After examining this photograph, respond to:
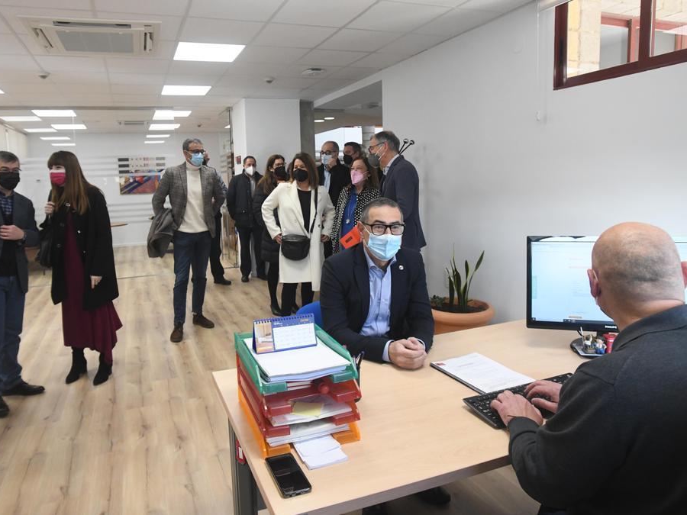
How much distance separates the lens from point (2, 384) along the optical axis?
9.63 ft

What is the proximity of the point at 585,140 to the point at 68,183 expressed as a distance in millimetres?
3306

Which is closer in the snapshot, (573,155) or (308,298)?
(573,155)

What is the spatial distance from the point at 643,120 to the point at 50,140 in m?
7.31

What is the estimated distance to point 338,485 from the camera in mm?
1110

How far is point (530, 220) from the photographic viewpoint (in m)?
3.69

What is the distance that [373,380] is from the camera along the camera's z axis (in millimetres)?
1672

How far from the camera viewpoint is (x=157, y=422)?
281cm

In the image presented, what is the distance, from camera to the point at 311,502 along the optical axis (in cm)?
105

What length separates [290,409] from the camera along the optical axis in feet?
4.06

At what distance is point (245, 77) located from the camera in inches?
215

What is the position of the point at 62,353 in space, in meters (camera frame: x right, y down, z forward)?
(-2.39, 0.82, 3.92)

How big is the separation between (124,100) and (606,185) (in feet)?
19.2

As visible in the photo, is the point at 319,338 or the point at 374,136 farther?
the point at 374,136

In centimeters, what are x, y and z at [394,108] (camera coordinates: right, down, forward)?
(54, -162, 533)

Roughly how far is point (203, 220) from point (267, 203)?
59 cm

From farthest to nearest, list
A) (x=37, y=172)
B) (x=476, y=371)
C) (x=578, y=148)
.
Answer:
(x=37, y=172) > (x=578, y=148) > (x=476, y=371)

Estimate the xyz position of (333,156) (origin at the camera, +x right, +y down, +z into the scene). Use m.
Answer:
(-0.12, -1.10, 5.28)

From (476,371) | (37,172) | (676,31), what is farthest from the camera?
(37,172)

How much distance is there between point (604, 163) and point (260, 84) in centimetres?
415

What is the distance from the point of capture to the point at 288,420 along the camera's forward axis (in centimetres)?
124

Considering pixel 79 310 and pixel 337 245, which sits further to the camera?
pixel 337 245

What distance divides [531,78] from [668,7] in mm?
888
